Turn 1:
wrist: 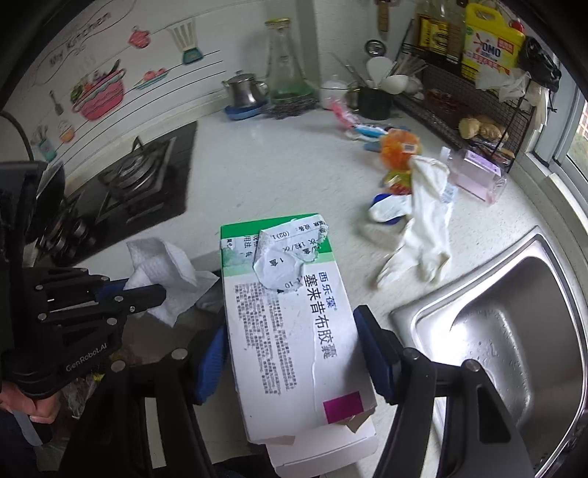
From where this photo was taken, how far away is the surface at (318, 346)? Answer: Looks like 94 millimetres.
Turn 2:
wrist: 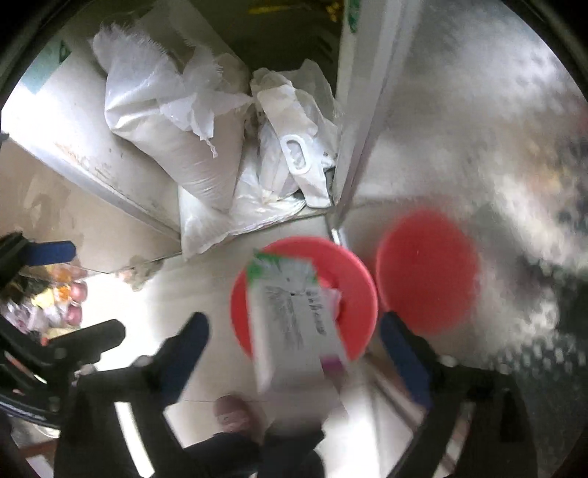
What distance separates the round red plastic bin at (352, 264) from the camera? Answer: Maybe 313 millimetres.
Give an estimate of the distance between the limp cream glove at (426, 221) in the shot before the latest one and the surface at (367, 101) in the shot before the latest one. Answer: It comes to 335 millimetres.
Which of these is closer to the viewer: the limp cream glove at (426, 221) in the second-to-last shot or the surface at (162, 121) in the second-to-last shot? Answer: The limp cream glove at (426, 221) in the second-to-last shot, it seems.
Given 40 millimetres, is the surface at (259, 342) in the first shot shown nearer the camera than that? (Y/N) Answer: N.
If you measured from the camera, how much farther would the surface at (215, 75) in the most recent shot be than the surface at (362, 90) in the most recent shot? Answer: The surface at (215, 75) in the most recent shot is 28 millimetres farther back.
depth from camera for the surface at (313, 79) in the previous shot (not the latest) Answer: Depth: 468 millimetres.
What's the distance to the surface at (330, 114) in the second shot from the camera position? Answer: Somewhere near 258 millimetres.
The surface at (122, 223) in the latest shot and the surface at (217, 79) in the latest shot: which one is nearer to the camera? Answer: That's the surface at (217, 79) in the latest shot.
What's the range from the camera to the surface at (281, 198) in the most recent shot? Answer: Its depth is about 444 millimetres.
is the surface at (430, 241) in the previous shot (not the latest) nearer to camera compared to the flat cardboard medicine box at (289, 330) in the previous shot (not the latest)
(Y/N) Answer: N.
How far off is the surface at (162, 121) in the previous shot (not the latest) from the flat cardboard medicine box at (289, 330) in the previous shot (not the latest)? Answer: Approximately 722 millimetres.
